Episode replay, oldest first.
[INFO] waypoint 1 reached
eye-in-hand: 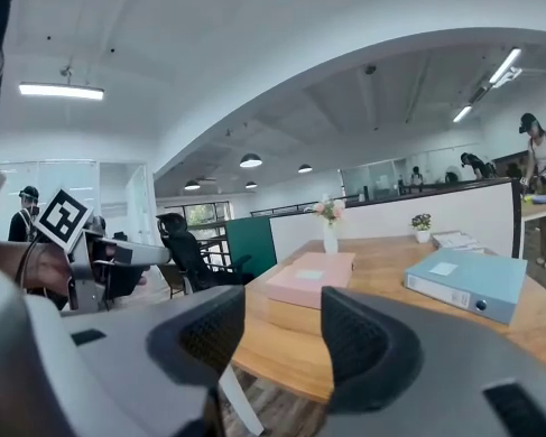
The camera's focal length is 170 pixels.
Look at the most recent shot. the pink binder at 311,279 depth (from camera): 1.7 feet
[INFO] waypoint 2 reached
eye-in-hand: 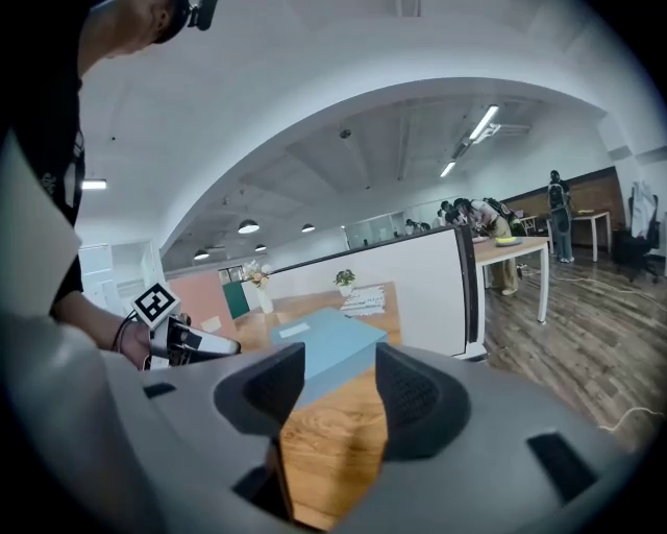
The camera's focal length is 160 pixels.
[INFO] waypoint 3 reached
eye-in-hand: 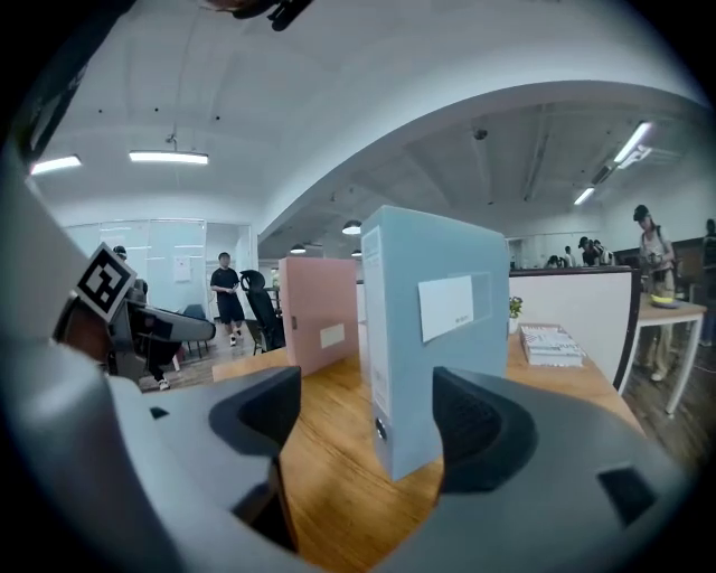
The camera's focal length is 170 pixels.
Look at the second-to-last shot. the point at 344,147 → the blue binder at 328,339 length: 14.1 feet
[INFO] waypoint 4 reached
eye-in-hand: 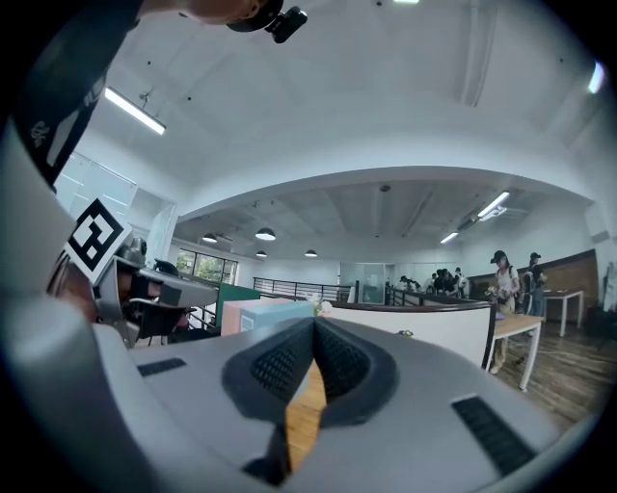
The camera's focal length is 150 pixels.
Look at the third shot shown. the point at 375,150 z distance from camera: 4.2 feet
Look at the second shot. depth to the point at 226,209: 12.8 feet
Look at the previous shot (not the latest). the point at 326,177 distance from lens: 5.4 feet
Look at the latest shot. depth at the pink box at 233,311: 0.9 feet
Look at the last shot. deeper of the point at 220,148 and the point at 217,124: The point at 220,148
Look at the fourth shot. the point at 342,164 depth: 4.3 feet
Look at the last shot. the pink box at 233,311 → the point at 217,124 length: 11.0 feet
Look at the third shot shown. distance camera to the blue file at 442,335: 0.5 feet
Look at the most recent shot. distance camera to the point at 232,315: 0.9 feet
